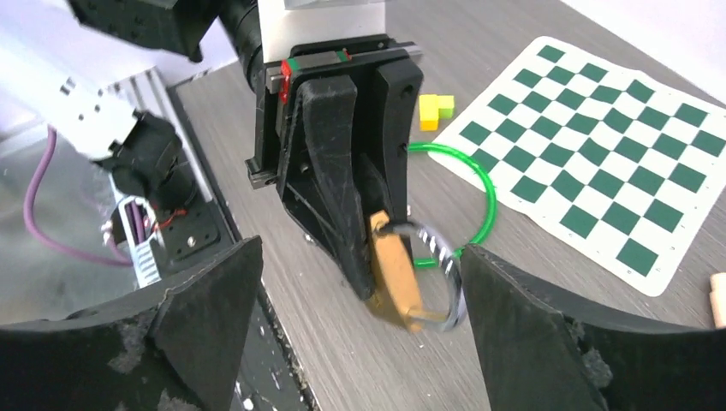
(1) How do the yellow block seen at (435,107) and the padlock seen at (395,273) compare, which is closer to the camera?
Solution: padlock
(2) Need the closer of pixel (121,351) and pixel (365,148) to the camera.
Solution: pixel (121,351)
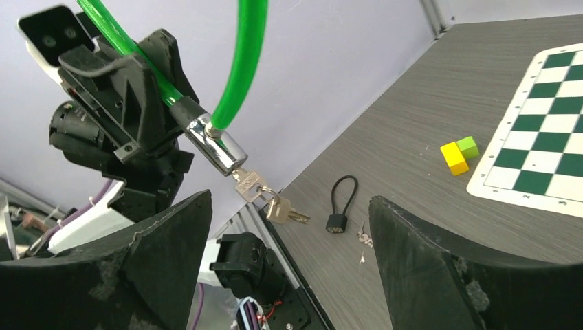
(3) How do pixel (128,175) and the key seen at (249,188) compare, which is closer to the camera?
Solution: key seen at (249,188)
(4) Need the closer of pixel (19,58) and pixel (144,61) to the camera.
Solution: pixel (144,61)
